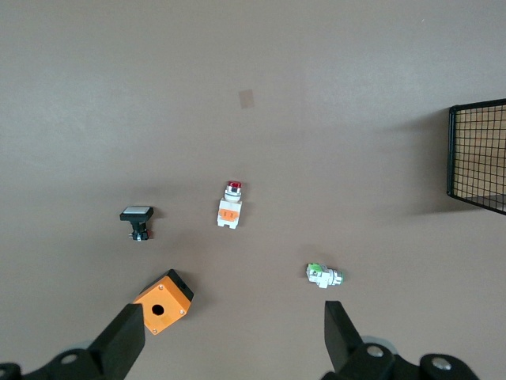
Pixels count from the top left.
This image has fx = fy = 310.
The TCP reaches the button seen at 229,207 after a tool-frame translation of 35 mm to the left, 5 mm up and 371 mm forward.
The remaining forward travel before the fingers are even with the orange box seen at 162,302 is 359 mm.
Aligning the TCP with the orange box seen at 162,302 requires a shift to the left.
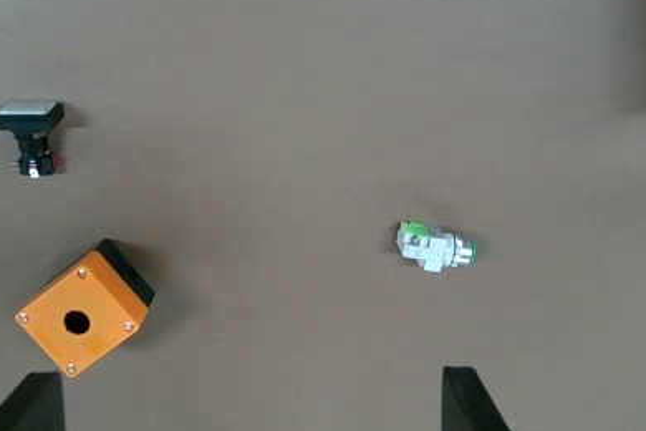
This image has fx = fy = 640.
The TCP reaches the black-bodied white-capped button after a tool-frame translation of 208 mm to the left, 36 mm up and 361 mm forward.
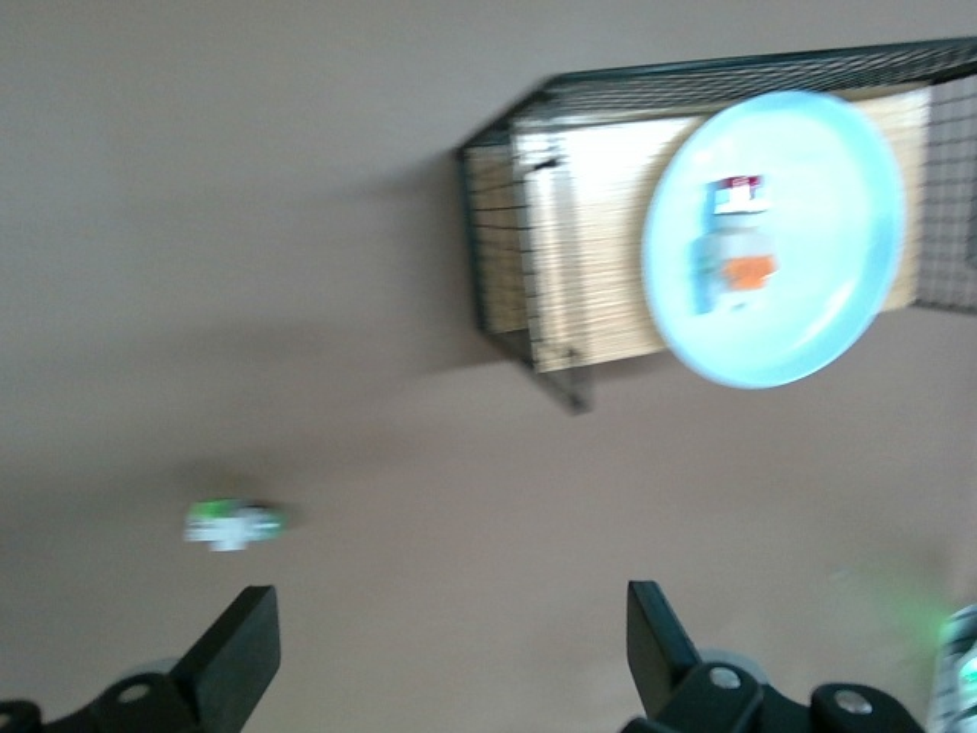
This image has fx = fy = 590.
The TCP reaches the plate seen at 825,298 after a tool-frame translation of 238 mm to the right, 92 mm up and 250 mm forward.
